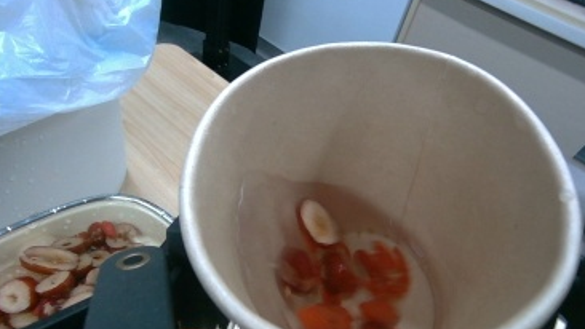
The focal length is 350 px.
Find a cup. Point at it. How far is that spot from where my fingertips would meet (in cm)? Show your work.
Where the fingertips would meet: at (352, 187), depth ≈ 11.2 cm
Cup: at (467, 136), depth ≈ 10.2 cm
Ahead = object depth - fingertip depth = 10.2 - 11.2 = -1.0 cm
Right of the fingertips ≈ 3.3 cm
Down from the fingertips ≈ -1.6 cm
Total distance = sqrt(ahead^2 + right^2 + down^2) = sqrt((-1.0)^2 + 3.3^2 + (-1.6)^2) = 3.8 cm
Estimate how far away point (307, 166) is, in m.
0.137
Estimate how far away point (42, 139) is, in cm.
23.3
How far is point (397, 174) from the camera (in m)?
0.141
